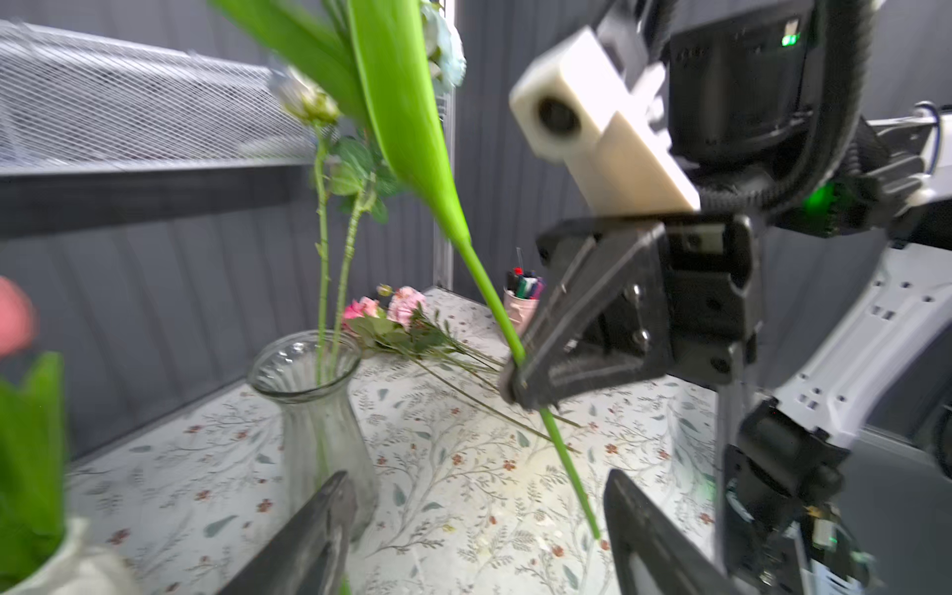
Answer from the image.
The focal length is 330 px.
The stem @ column 513, row 341 sits 5.2 centimeters from the gripper's fingertips.
The lateral offset of the white vase @ column 84, row 568 from the gripper fingertips is 24.5 centimeters left.
Aiming the end effector at the white vase @ column 84, row 568 requires, in the camera image, a move down.
Moving straight along its axis, the tool tip reaches the level of the white vase @ column 84, row 568 after 5.2 centimeters.
